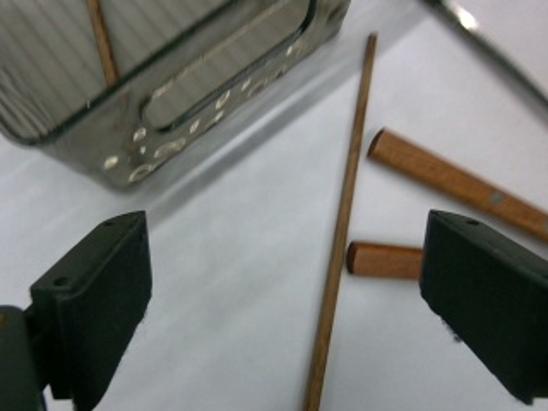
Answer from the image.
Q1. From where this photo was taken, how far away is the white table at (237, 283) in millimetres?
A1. ~177 mm.

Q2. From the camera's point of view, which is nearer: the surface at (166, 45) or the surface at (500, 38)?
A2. The surface at (166, 45).

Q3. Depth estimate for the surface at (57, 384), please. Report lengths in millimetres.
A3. ~64 mm.

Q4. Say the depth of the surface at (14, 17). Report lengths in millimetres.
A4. ~193 mm.

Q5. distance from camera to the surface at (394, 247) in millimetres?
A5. ~174 mm.

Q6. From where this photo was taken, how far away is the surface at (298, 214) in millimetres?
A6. ~184 mm.

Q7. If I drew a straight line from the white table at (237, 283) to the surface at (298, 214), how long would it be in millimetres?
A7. ~45 mm.

